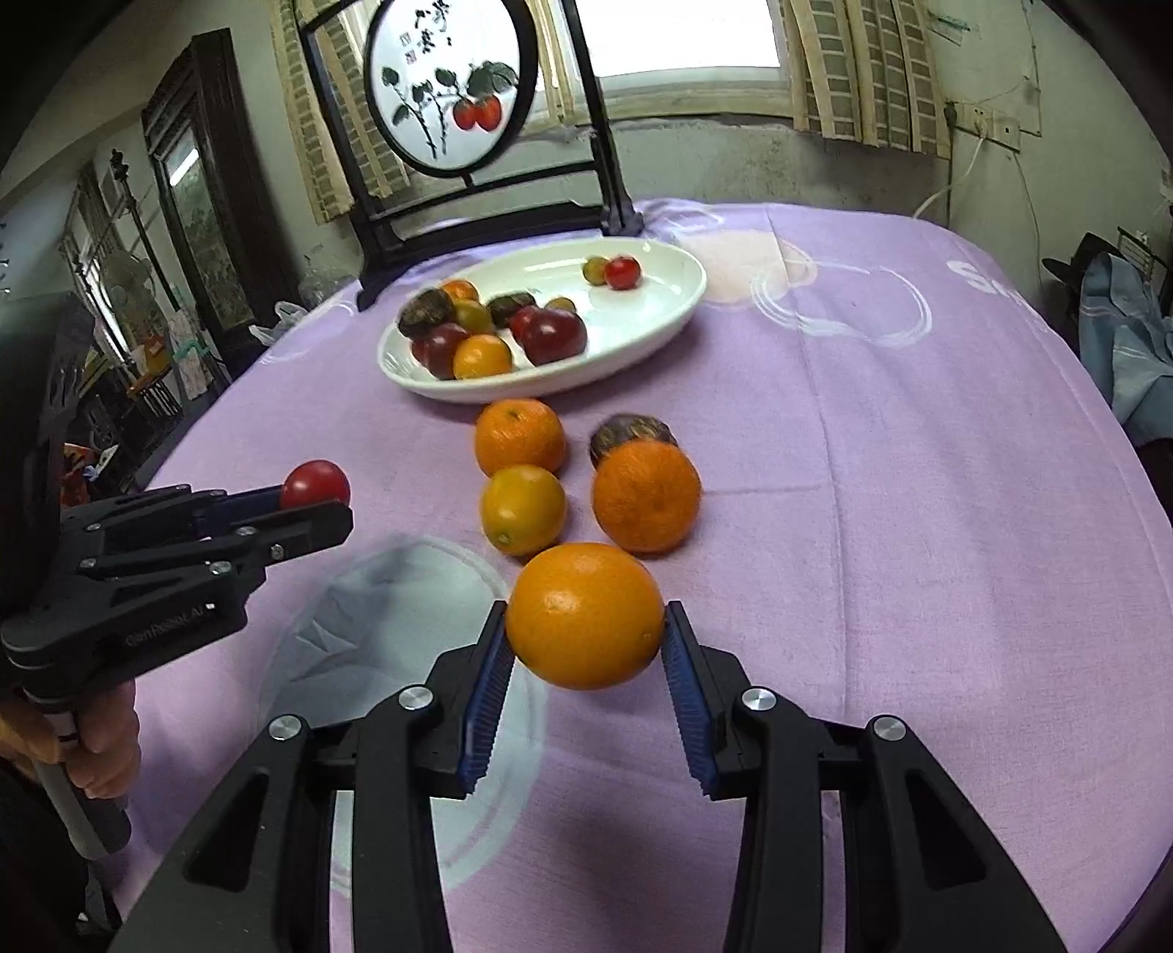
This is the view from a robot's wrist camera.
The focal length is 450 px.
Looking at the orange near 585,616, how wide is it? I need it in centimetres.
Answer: Close to 3.9 cm.
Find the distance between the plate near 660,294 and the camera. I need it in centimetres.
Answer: The depth is 32.7 cm.
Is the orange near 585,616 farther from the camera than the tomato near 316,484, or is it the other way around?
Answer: The tomato, it's more distant.
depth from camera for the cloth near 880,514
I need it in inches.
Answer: Roughly 6.7 in.
